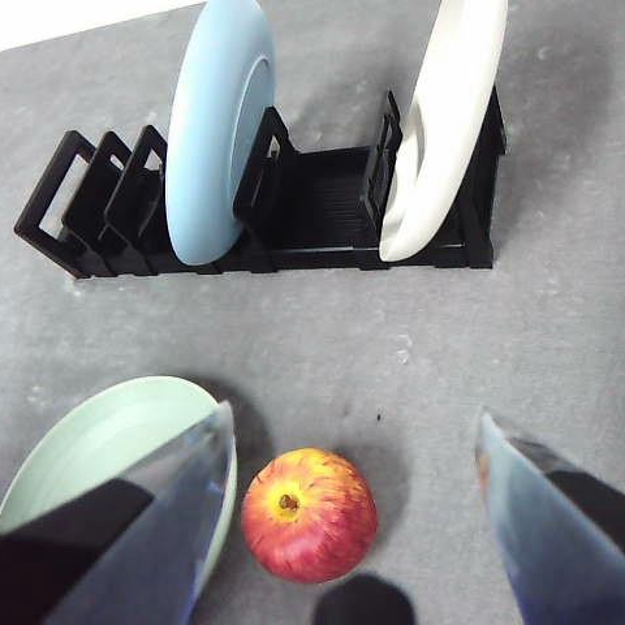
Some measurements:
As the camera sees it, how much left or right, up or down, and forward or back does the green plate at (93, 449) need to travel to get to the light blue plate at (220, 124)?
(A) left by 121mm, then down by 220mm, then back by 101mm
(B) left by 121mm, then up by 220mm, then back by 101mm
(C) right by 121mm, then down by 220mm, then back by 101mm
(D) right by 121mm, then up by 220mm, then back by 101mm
(D) right by 121mm, then up by 220mm, then back by 101mm
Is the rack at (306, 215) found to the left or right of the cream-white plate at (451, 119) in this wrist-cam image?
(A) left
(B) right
(A) left
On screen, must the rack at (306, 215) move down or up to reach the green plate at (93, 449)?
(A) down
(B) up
(A) down
